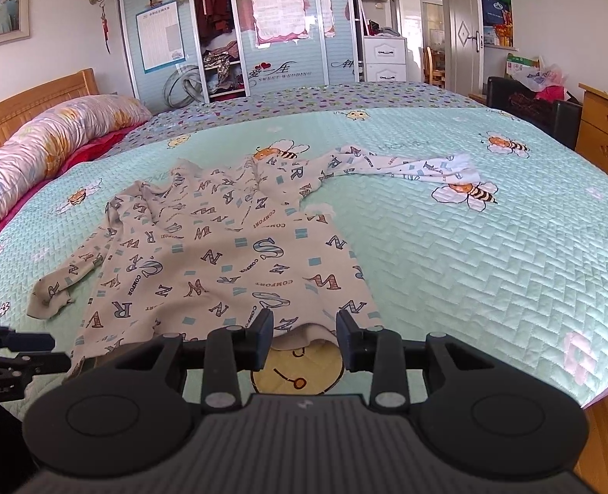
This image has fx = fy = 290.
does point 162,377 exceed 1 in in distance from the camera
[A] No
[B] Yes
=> B
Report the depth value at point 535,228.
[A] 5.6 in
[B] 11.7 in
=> B
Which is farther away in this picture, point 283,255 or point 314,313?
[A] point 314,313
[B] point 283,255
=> B
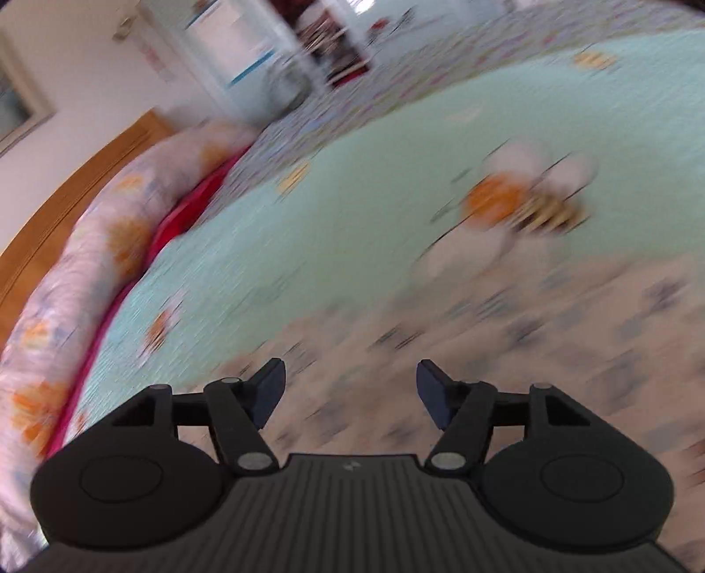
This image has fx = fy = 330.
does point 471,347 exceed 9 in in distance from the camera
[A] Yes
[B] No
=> B
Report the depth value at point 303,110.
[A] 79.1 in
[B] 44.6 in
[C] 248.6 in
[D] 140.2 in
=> B
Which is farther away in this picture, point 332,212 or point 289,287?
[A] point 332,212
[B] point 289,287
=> A
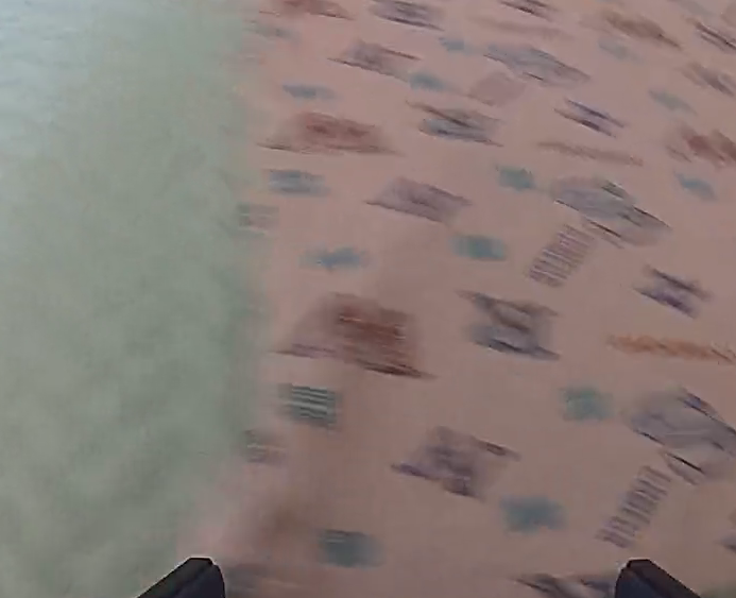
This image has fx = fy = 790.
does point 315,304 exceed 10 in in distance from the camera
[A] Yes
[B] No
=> B
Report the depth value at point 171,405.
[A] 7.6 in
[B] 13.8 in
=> A
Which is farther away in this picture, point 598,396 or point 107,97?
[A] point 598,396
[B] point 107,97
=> B
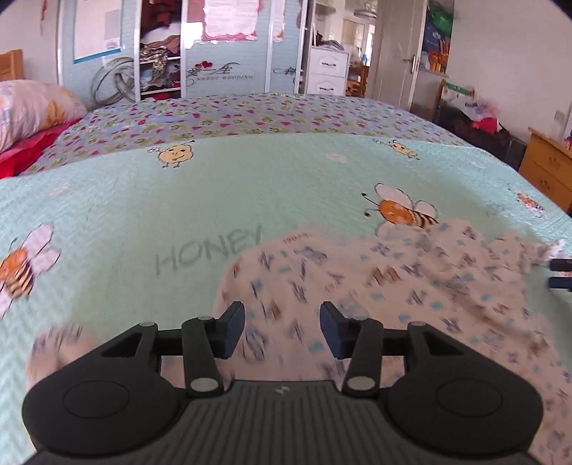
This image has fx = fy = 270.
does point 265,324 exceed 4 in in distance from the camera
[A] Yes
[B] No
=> A
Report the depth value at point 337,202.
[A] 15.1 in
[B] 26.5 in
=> A
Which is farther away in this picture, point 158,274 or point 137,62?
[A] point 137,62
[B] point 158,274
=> A
